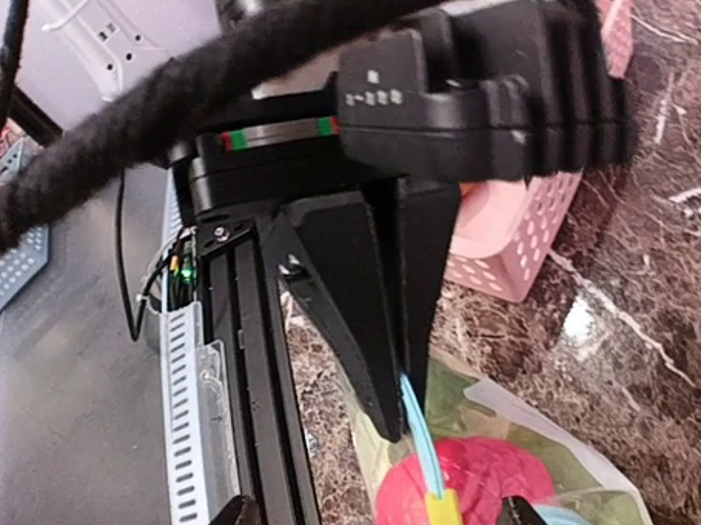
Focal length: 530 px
Q1. Need depth of the spot at x=490, y=313 from the camera.
A1. 13.3 inches.

Q2. How far is it from the spot at x=532, y=190 over to the spot at x=490, y=313?
A2. 3.8 inches.

Q3. In three-dimensional space, how far apart are the spot at x=601, y=123 and the spot at x=684, y=514?
A3. 10.3 inches.

Q4. Tell me how far into the scene the spot at x=532, y=190 sits, measured from the camera.
A4. 10.9 inches.

Q5. Camera-to-spot at x=601, y=123 range?
A5. 2.5 inches.

